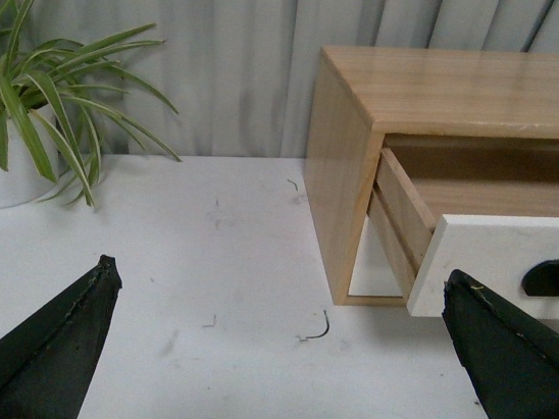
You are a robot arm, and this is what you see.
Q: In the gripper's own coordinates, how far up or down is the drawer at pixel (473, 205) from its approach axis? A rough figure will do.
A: Move the gripper 13 centimeters down.
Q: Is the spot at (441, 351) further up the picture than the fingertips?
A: No.
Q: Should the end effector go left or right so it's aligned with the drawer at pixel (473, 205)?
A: It's right for the drawer at pixel (473, 205).
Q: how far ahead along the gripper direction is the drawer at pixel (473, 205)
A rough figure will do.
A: 23 centimeters more.
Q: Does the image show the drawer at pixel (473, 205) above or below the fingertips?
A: In the image, the drawer at pixel (473, 205) is above the fingertips.
